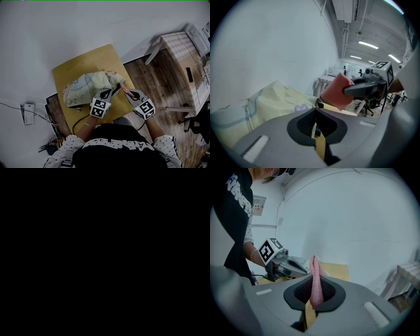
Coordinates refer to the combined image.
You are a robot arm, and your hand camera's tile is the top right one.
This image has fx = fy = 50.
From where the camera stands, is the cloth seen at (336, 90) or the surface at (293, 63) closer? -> cloth seen at (336, 90)
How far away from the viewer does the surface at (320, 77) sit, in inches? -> 35.9
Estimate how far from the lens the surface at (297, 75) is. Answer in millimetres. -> 552
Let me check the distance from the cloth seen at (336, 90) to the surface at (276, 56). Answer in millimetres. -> 451
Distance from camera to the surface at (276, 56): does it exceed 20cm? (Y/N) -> Y
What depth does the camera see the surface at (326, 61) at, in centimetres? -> 131.9
